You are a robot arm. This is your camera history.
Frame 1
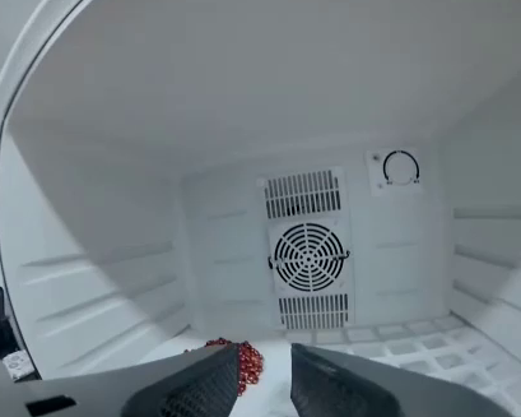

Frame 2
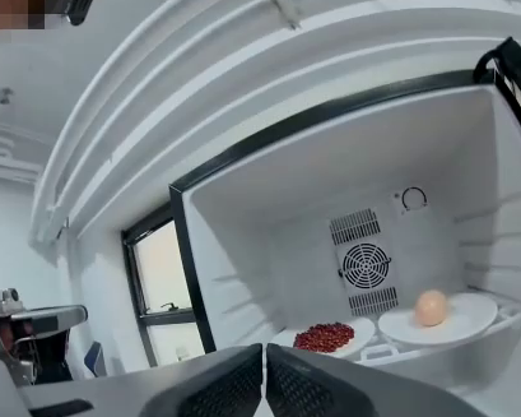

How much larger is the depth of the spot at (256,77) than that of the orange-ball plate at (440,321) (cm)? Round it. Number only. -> 78
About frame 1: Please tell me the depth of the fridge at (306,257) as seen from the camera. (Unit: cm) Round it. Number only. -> 21
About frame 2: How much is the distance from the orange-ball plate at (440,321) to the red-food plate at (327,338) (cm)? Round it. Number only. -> 15
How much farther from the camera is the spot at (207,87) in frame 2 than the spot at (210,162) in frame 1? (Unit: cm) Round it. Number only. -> 68
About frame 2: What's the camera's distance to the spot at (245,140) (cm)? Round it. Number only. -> 20
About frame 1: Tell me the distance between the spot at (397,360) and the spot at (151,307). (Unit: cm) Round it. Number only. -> 26
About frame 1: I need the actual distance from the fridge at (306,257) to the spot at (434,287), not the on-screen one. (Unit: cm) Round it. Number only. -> 17
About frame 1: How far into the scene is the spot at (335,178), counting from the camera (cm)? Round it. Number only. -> 22
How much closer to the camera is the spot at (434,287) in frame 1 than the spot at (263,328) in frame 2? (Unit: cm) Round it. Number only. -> 9
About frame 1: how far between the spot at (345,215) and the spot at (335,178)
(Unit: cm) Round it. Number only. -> 4
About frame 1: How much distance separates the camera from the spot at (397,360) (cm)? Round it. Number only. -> 11
